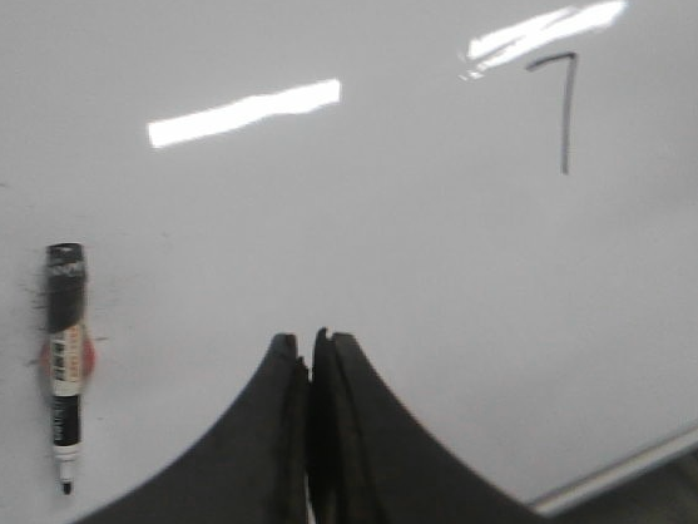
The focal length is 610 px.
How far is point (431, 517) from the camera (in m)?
0.062
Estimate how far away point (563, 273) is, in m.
0.450
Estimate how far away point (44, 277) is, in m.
0.353
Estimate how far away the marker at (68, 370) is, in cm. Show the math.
Actual size: about 14.4 cm
Opposite edges: (66, 243), (70, 491)
Size in the image = sqrt((70 - 66)^2 + (491 - 243)^2) = 248 px
Depth = focal length * actual size / size in the image = 610 * 14.4 / 248 = 35.4 cm
